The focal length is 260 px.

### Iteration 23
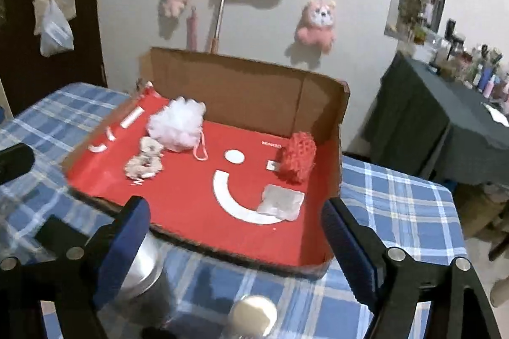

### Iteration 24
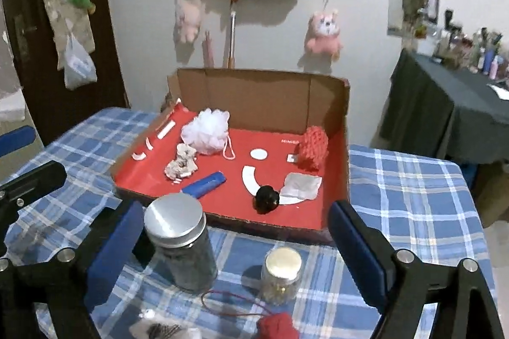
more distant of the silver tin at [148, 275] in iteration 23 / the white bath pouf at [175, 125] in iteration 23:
the white bath pouf
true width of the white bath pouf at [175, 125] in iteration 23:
0.091 meters
